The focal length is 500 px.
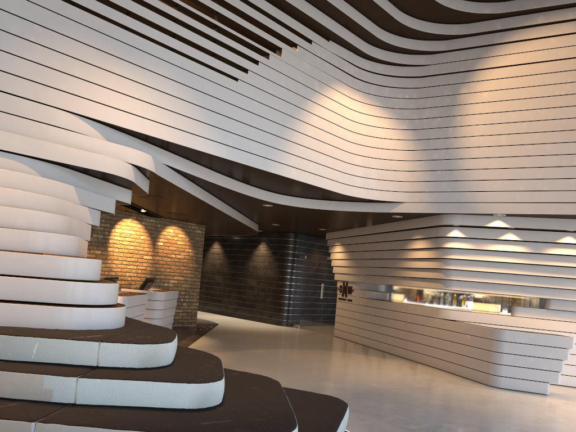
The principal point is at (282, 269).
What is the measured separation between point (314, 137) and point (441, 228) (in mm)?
2771

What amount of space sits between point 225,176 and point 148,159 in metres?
1.96

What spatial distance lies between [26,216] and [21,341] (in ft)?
4.43

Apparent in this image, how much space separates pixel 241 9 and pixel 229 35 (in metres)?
0.39

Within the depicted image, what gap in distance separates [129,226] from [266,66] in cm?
551

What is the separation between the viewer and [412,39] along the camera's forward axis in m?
8.30

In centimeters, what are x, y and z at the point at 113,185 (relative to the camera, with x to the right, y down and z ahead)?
(-198, -99, 583)

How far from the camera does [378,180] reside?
857 cm

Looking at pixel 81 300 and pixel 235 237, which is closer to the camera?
pixel 81 300

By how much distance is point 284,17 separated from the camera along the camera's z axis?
7.09 meters

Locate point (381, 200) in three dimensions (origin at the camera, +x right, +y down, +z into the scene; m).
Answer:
(1.72, -1.20, 8.58)

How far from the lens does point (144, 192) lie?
640 centimetres

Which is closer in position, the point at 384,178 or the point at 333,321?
the point at 384,178

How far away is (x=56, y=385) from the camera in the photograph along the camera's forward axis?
2.95 m

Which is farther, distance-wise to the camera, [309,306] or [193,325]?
[309,306]

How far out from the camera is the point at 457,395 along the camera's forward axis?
269 inches

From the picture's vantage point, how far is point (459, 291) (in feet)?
30.0

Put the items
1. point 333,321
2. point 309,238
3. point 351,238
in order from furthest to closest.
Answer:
point 309,238, point 333,321, point 351,238

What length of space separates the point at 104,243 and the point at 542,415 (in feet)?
28.3

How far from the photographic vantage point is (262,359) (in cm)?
840

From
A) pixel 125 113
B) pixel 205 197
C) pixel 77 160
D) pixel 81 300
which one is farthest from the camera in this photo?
pixel 205 197

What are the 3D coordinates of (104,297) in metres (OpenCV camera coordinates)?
(-1.39, 0.22, 3.89)

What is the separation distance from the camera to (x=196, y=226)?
12286mm
